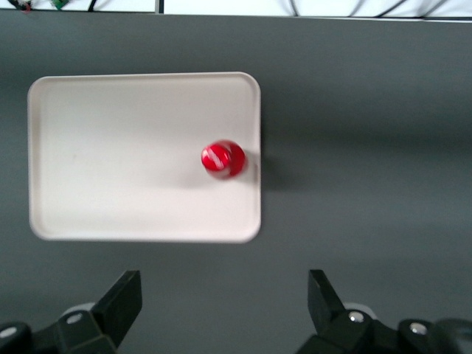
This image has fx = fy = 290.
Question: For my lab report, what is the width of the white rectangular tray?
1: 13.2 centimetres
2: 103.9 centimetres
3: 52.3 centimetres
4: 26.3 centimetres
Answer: 4

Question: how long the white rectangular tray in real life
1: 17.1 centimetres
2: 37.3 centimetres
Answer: 2

